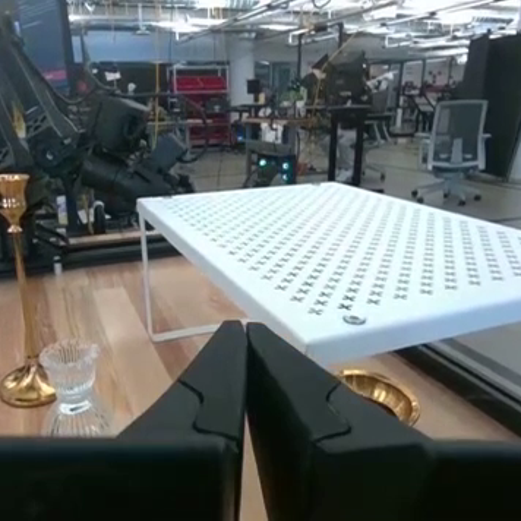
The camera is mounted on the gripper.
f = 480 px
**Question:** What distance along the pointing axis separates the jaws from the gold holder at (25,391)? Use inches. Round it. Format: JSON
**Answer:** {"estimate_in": 10}

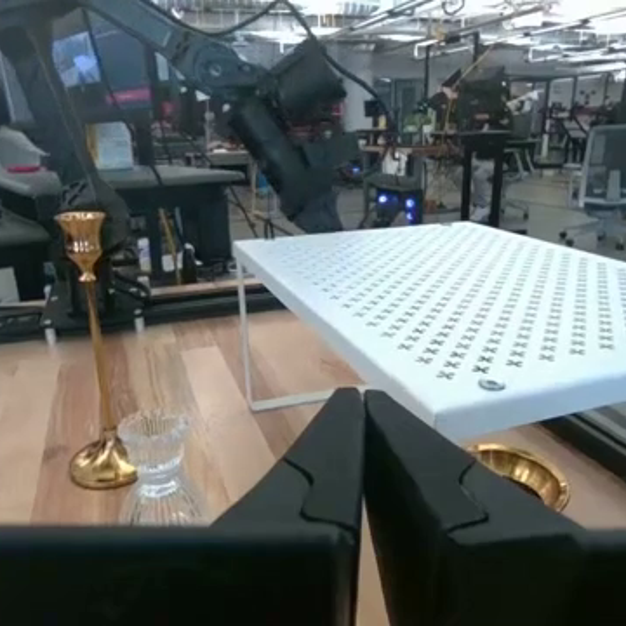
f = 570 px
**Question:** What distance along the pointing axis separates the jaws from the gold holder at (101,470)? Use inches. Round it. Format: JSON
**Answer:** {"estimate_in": 10}

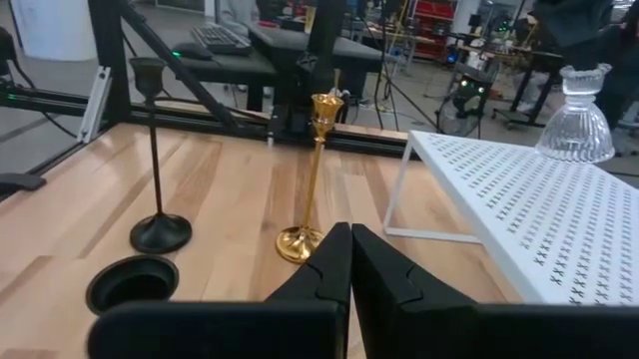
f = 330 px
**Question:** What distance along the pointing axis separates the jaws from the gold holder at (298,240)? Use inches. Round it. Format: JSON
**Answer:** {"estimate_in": 10}

